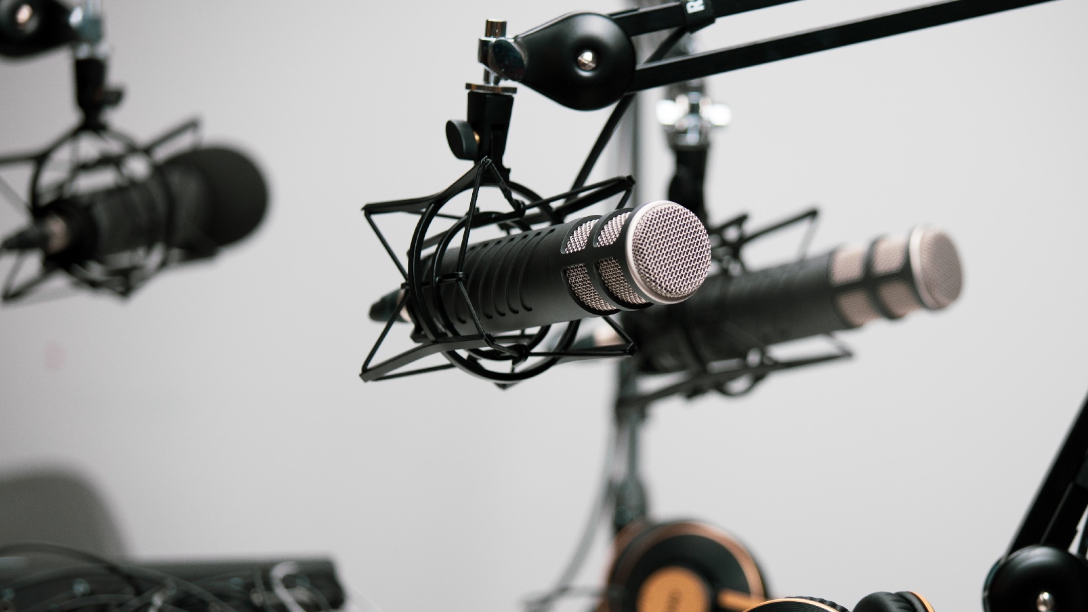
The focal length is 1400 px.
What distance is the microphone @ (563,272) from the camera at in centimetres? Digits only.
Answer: 61.8
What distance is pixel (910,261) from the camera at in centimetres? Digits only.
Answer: 77.6
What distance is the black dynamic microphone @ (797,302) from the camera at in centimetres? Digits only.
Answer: 84.5
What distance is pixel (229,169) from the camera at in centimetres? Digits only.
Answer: 115.4
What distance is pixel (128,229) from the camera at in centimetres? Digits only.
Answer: 113.1
